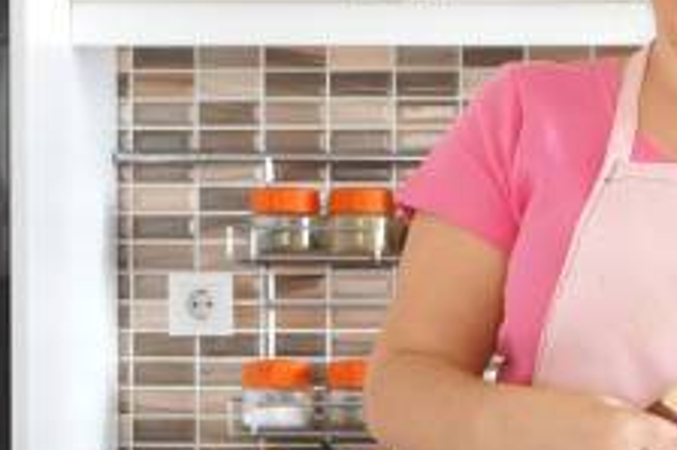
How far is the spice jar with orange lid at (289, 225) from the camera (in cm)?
292.2
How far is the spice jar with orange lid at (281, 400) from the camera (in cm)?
293.0
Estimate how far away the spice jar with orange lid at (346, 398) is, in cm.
295.9
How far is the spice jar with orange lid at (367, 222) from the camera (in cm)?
291.0
